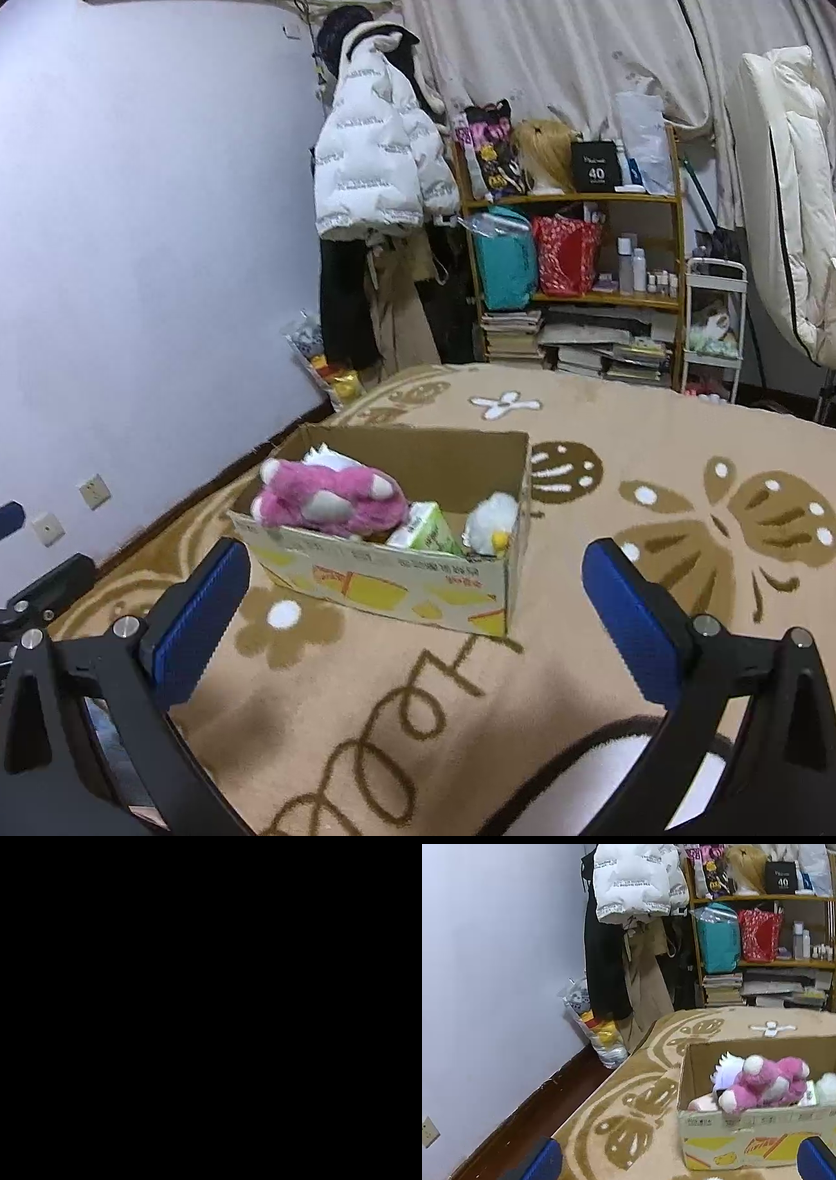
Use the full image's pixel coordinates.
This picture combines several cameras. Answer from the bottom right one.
Operator: Estimate the camera's range to the spot at pixel x=777, y=920. Reply in plain English.
Robot: The spot at pixel x=777, y=920 sits 43.7 inches from the camera.
Operator: Estimate the camera's range to the wooden shelf @ x=790, y=964. Reply in plain English.
Robot: The wooden shelf @ x=790, y=964 sits 44.9 inches from the camera.
Operator: Estimate the camera's range to the white puffer jacket @ x=634, y=876. Reply in plain English.
Robot: The white puffer jacket @ x=634, y=876 sits 38.6 inches from the camera.
Operator: Estimate the camera's range to the spot at pixel x=514, y=1139. Reply in plain English.
Robot: The spot at pixel x=514, y=1139 sits 42.1 inches from the camera.
Operator: Estimate the camera's range to the white spiky plush @ x=725, y=1064. Reply in plain English.
Robot: The white spiky plush @ x=725, y=1064 sits 12.3 inches from the camera.
Operator: Estimate the camera's range to the spot at pixel x=752, y=984. Reply in plain English.
Robot: The spot at pixel x=752, y=984 sits 50.6 inches from the camera.
